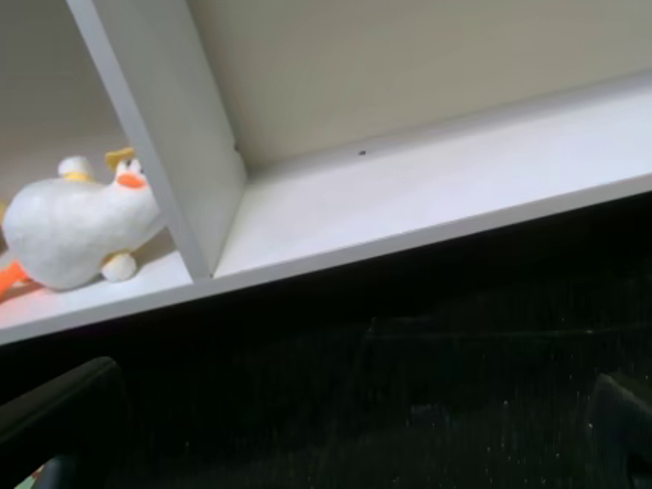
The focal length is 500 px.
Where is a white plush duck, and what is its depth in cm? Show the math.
Pixel: (79, 221)
Endpoints: (37, 181), (62, 288)
Apparent size = sqrt((62 - 37)**2 + (288 - 181)**2) = 110 px
Physical size ~ 7.4 cm
Depth = focal length * physical size / apparent size = 500 * 7.4 / 110 = 33.6 cm
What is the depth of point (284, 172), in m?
0.461
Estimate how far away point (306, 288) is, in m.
0.445
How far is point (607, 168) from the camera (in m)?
0.328
